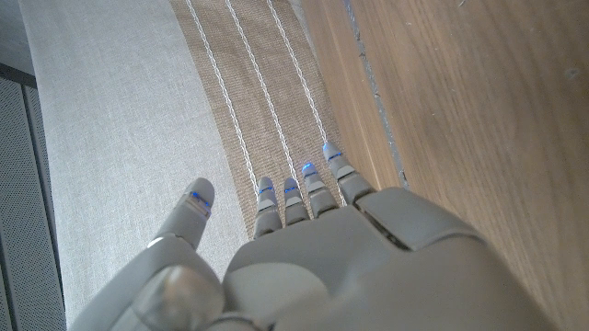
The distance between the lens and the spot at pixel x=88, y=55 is 60 centimetres.
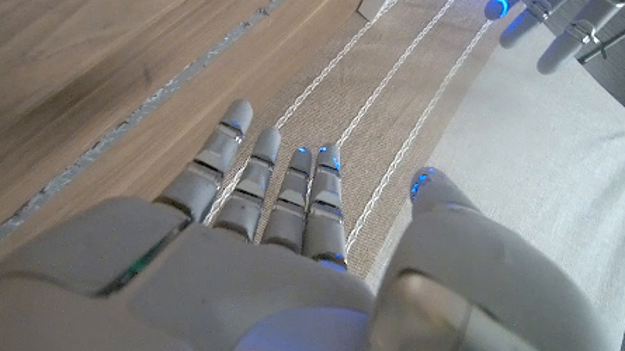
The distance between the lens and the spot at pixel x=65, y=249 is 6 centimetres.
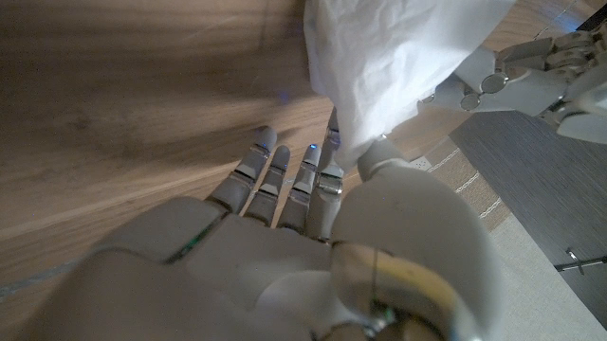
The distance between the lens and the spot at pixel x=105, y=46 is 9 centimetres.
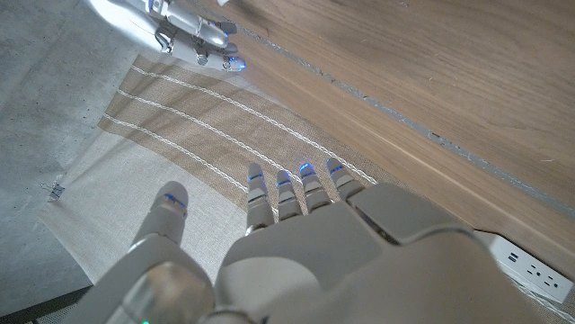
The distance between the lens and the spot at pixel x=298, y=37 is 30 centimetres.
